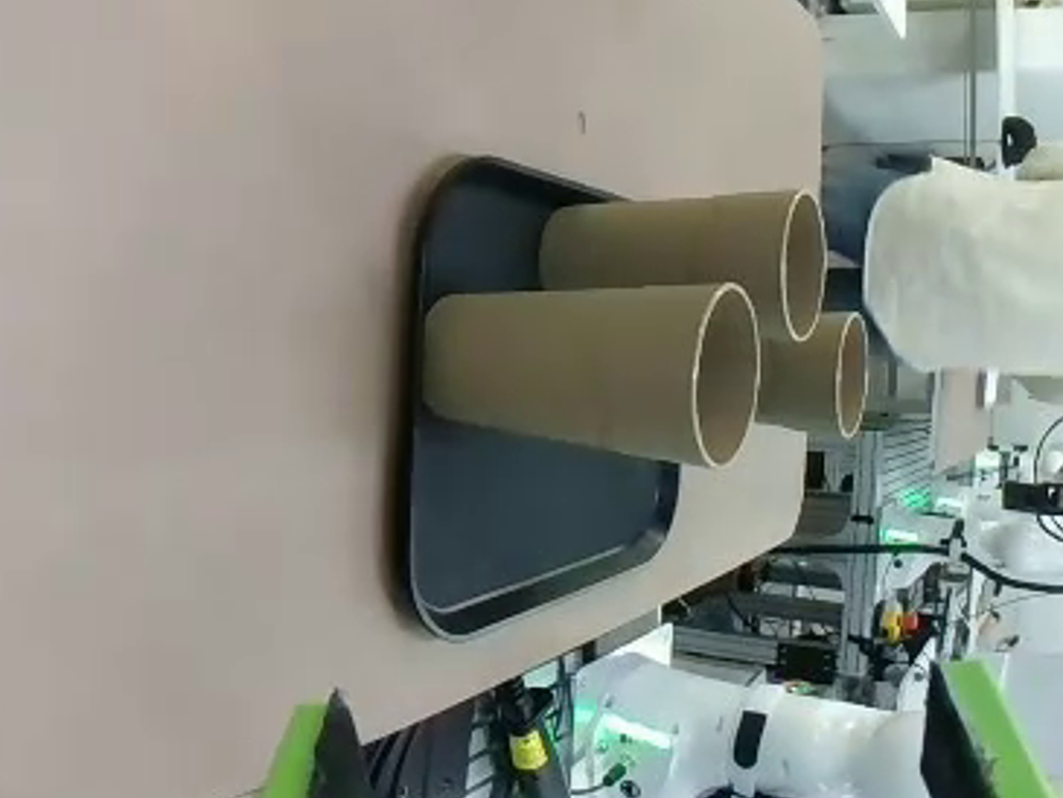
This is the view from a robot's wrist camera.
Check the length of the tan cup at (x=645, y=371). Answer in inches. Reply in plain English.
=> From one end to the other, the tan cup at (x=645, y=371) is roughly 6.5 inches.
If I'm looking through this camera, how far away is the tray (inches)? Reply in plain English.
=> In this image, the depth of the tray is roughly 24.6 inches.
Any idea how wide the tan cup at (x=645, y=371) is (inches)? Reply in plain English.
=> The tan cup at (x=645, y=371) measures 2.8 inches across.
